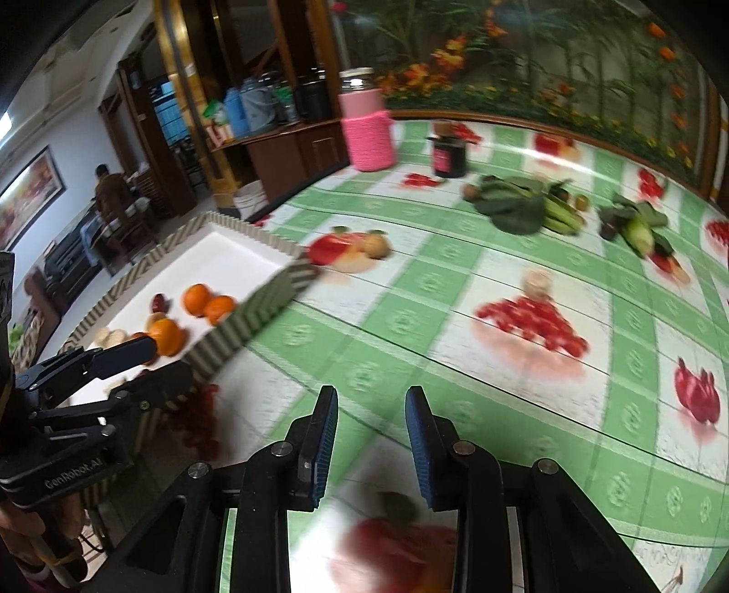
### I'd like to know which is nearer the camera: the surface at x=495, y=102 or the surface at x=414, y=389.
the surface at x=414, y=389

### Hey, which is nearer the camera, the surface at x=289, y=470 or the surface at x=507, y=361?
the surface at x=289, y=470

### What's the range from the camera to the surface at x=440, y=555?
10.4 cm

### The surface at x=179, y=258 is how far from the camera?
31.7 cm

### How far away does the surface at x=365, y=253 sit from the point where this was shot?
26.1 cm

